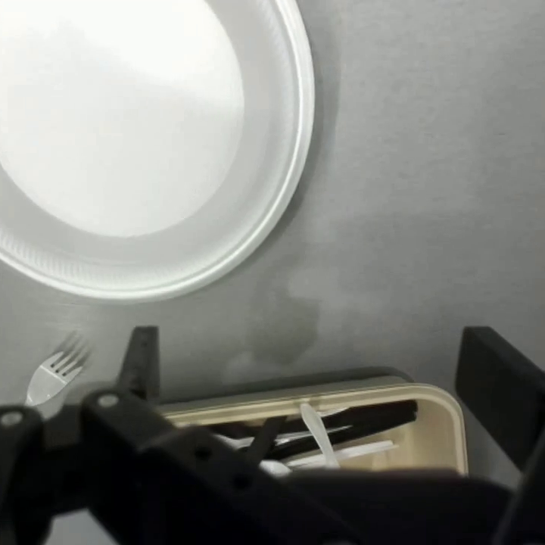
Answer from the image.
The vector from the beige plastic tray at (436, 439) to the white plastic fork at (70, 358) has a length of 0.25m.
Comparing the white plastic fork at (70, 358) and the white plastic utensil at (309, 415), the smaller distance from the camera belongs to the white plastic utensil.
